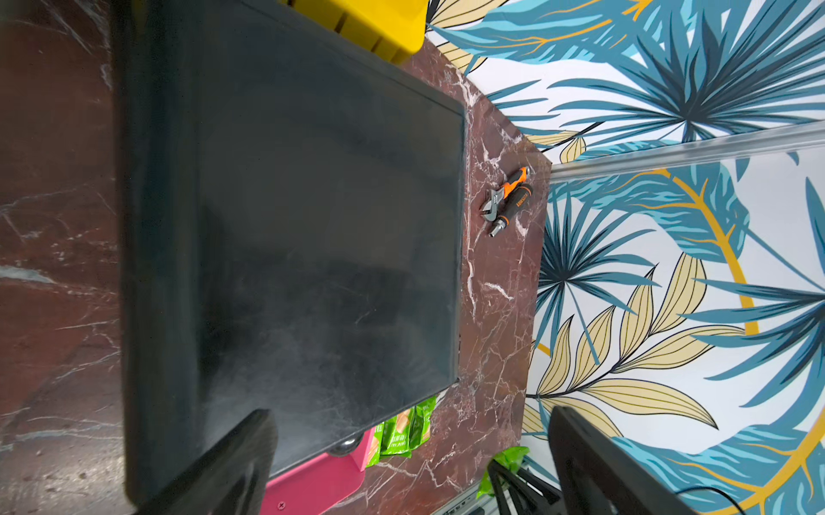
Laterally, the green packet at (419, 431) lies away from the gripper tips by 13 millimetres right.
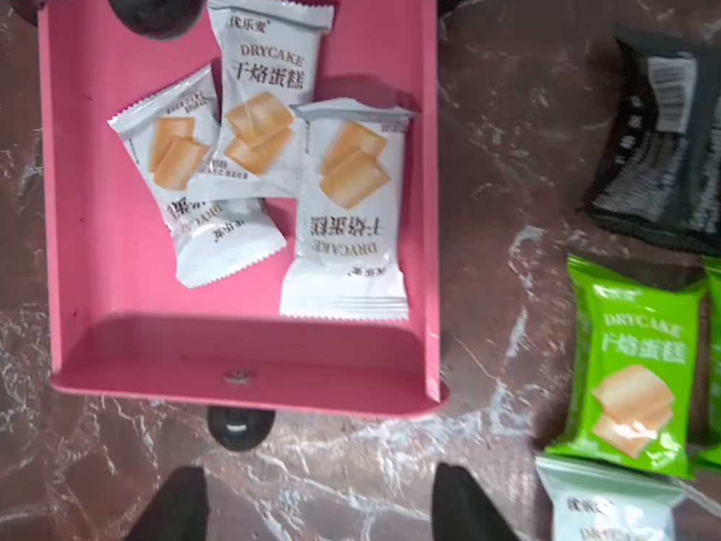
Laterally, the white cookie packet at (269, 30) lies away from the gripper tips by 23 millimetres left.
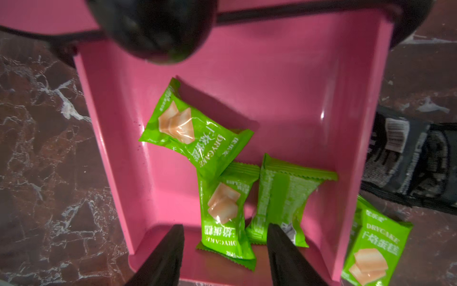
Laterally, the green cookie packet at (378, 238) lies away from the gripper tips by 140 millimetres right.
